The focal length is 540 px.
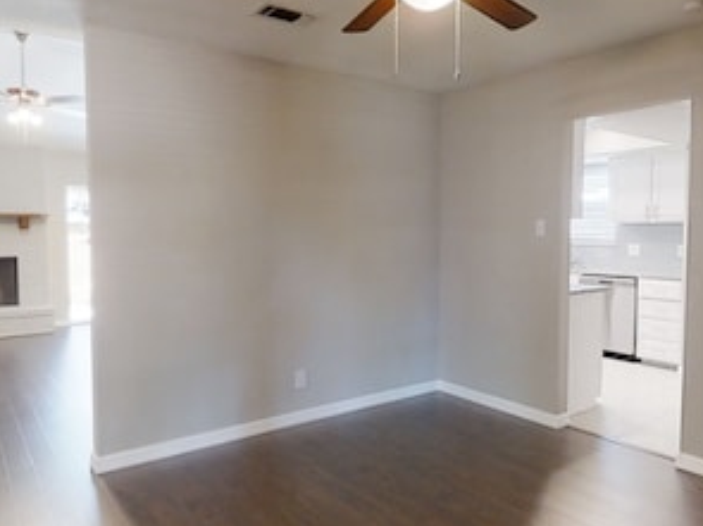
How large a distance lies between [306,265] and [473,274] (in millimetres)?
1396

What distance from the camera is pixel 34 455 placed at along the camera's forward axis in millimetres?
3492

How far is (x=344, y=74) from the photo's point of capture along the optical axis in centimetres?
408

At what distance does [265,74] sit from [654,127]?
3.29 meters

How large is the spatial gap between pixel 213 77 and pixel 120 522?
101 inches

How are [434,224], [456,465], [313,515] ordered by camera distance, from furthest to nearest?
[434,224] > [456,465] > [313,515]

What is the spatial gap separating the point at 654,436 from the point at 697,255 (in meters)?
1.34

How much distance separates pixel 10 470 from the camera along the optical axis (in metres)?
3.30

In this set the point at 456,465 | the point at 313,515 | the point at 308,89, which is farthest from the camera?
the point at 308,89

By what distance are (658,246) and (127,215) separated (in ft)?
17.6

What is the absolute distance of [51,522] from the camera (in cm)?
270

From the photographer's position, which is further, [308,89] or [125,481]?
[308,89]

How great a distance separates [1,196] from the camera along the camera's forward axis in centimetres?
752

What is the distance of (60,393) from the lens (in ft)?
15.9

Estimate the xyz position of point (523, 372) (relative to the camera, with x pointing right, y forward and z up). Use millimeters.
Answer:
(1304, 4048, -821)

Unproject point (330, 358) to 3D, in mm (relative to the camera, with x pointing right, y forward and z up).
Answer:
(-146, 4150, -718)

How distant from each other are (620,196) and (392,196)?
308 centimetres

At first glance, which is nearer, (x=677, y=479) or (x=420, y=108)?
(x=677, y=479)

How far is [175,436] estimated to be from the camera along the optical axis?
350 cm

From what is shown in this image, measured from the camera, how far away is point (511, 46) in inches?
134

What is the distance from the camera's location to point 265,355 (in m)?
3.83

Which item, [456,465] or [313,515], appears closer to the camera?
[313,515]

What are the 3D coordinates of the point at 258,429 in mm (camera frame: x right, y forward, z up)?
(-625, 3809, -1146)
